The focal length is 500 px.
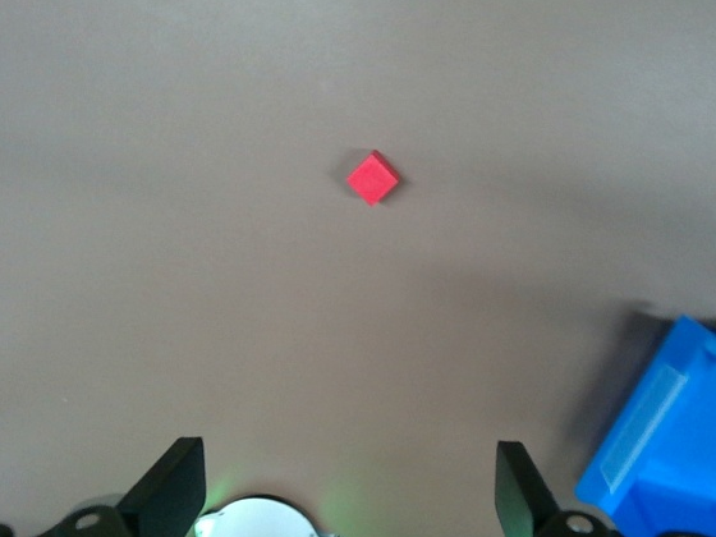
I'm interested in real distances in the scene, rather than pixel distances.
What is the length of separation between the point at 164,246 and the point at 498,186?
0.34 meters

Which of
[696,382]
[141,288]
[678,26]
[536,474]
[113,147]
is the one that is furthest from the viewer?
[141,288]

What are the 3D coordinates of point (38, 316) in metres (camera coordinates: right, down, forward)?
(-0.363, 0.055, 0.577)

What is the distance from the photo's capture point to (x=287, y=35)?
44.0 cm

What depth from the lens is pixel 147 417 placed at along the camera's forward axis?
60.8 centimetres

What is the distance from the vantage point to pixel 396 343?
528 millimetres

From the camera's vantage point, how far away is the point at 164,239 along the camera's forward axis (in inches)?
20.57

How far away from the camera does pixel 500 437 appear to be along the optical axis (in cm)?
55.1

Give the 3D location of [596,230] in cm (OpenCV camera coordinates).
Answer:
(22.7, -3.6, 46.0)

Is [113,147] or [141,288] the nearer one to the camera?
[113,147]

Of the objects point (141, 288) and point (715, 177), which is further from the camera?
point (141, 288)

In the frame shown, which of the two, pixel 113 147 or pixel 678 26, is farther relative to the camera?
pixel 113 147

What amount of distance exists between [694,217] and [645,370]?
16.5 centimetres

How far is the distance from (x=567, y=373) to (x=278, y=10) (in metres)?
0.45

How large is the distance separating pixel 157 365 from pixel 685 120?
592mm

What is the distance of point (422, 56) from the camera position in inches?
16.96

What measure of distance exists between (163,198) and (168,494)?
429 millimetres

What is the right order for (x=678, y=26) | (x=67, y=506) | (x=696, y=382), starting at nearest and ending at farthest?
(x=678, y=26) → (x=696, y=382) → (x=67, y=506)

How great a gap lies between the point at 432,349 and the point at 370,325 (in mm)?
72

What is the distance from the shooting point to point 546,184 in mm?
452

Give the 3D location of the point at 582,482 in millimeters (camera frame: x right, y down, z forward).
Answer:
(251, 239, 531)

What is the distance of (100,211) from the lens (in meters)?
0.52

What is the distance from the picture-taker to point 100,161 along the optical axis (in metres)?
0.50
